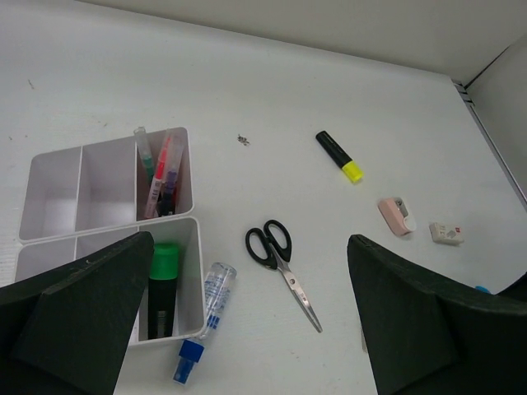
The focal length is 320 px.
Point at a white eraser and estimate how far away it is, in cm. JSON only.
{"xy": [443, 234], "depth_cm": 53.5}
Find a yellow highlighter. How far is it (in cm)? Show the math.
Pixel: (341, 158)
Edges: (318, 132), (359, 179)
Size in pixels = sqrt((359 - 318)^2 + (179 - 132)^2) = 62 px
Real size ≈ 10.6 cm
Distance = focal length * real size / size in pixels = 320 * 10.6 / 62 = 54.7 cm
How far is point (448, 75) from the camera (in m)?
0.85
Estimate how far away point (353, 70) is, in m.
0.69
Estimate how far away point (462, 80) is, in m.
0.88
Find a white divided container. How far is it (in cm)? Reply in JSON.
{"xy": [95, 170], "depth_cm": 34.8}
